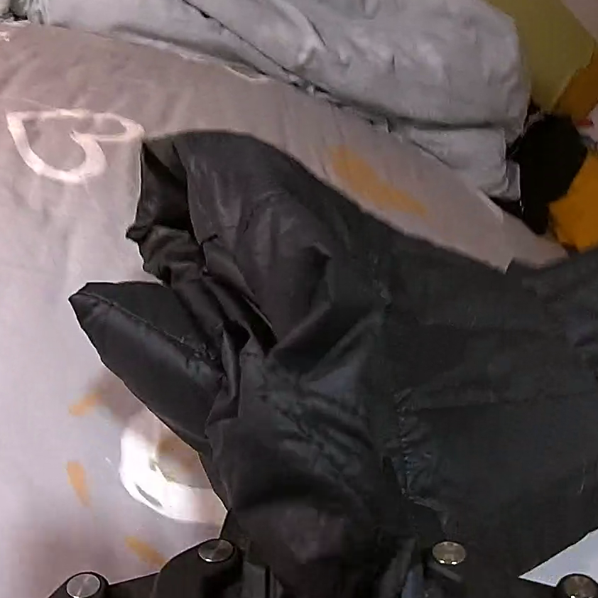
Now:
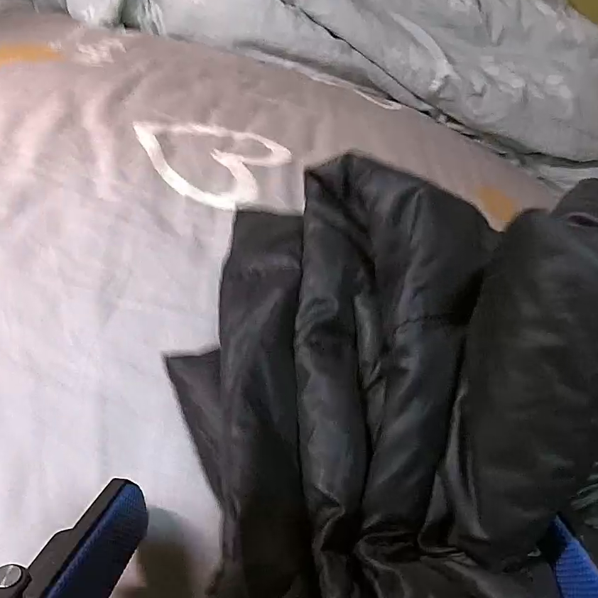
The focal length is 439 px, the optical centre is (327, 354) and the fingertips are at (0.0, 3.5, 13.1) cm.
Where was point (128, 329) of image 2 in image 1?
out of view
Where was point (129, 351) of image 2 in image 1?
out of view
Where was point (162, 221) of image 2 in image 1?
[18, 197]
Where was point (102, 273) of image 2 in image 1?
out of view
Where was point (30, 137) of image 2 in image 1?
out of view
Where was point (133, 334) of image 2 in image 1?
out of view
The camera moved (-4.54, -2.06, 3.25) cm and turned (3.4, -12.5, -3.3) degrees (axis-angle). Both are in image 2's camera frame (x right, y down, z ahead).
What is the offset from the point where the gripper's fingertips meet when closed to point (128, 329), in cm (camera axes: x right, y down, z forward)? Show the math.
Same point in image 1: out of view, so can't triangulate
Depth by eye ~ 15.5 cm
Right of the camera ~ -7.6 cm
Down from the camera ~ -1.0 cm
From the fingertips = (right, down, depth) - fingertips = (-7.6, -1.0, 15.5) - (0.0, 3.5, 13.1) = (-7.6, -4.5, 2.4) cm
Between the fingers? no
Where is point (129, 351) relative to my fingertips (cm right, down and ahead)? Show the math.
Same point in image 1: out of view, so can't triangulate
Depth by eye ~ 14.9 cm
Right of the camera ~ -7.3 cm
Down from the camera ~ -0.1 cm
From the fingertips = (right, down, depth) - fingertips = (-7.3, -0.1, 14.9) - (0.0, 3.5, 13.1) = (-7.3, -3.6, 1.8) cm
Between the fingers? no
